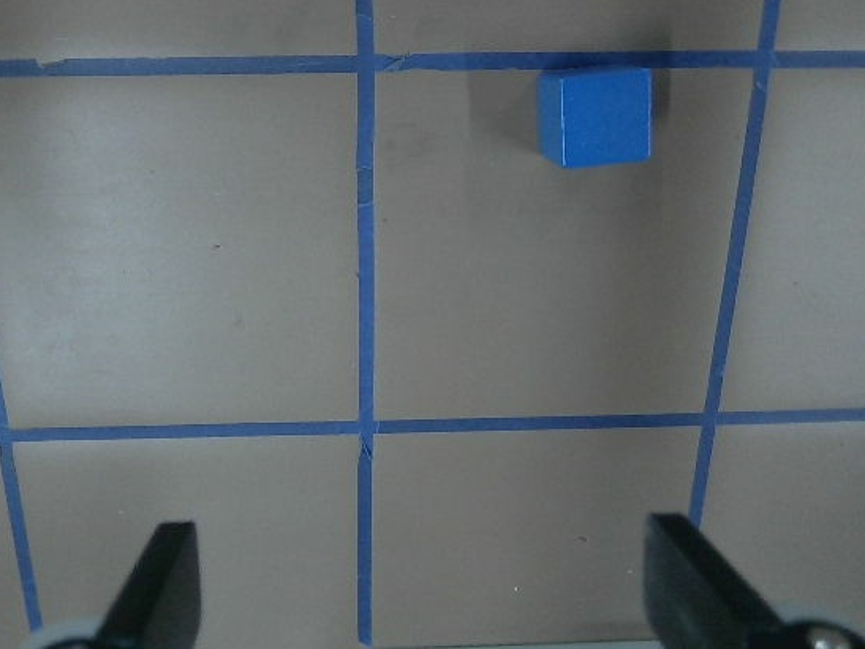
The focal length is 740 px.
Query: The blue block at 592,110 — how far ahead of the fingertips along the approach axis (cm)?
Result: 24.6 centimeters along the approach axis.
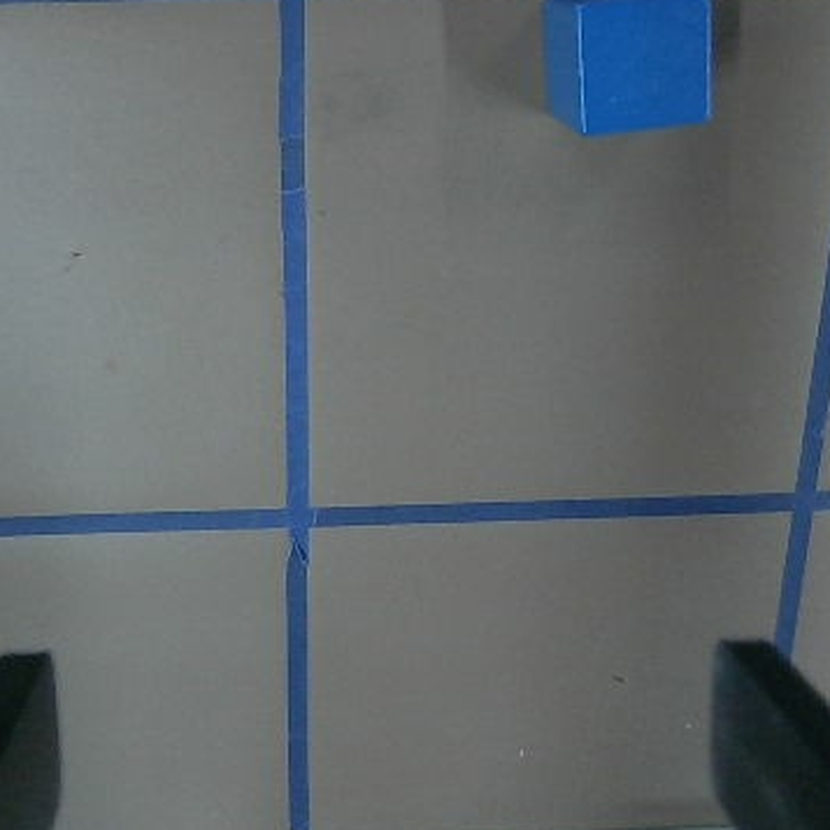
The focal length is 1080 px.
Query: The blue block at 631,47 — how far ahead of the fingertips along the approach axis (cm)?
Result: 24.5 centimeters along the approach axis.
